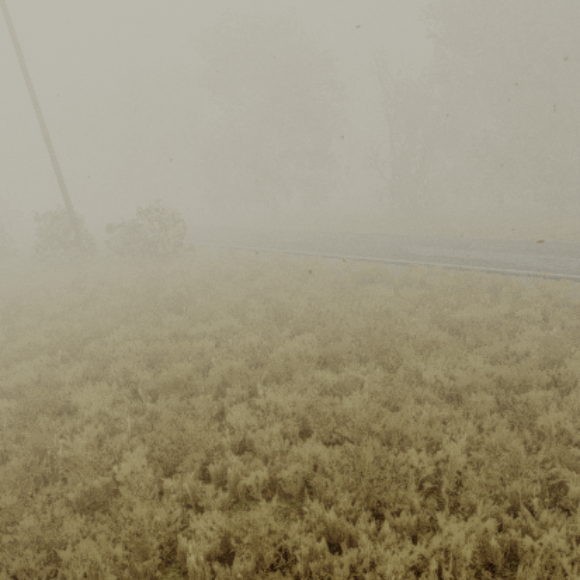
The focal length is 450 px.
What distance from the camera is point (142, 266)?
1831 centimetres

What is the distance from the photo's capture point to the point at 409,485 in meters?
5.10

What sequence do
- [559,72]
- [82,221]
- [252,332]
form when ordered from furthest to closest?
[559,72] → [82,221] → [252,332]

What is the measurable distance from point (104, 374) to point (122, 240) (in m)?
13.3

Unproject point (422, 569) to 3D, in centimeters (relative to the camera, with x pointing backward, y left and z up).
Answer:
(-411, -119, -255)

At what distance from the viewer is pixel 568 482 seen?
5178mm

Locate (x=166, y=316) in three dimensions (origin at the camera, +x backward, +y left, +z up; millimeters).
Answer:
(-11082, 3111, -673)

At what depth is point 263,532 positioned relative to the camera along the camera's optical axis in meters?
4.14

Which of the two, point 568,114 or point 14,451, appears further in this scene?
point 568,114

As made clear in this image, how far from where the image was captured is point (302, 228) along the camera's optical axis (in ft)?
106

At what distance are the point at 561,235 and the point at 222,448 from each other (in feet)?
70.7

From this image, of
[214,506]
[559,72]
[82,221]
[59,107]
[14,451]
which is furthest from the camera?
[59,107]

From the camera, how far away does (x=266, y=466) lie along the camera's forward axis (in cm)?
540

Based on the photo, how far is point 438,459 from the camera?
5.35 meters

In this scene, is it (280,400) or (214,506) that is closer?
(214,506)

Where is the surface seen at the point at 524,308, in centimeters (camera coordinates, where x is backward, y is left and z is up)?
(-1062, -537, -43)

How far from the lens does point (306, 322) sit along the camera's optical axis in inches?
402

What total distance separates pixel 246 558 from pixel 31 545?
2.14 m

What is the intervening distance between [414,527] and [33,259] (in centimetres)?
2028

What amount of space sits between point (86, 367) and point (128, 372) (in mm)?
973

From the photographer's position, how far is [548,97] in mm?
26761

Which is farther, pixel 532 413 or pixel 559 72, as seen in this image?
pixel 559 72
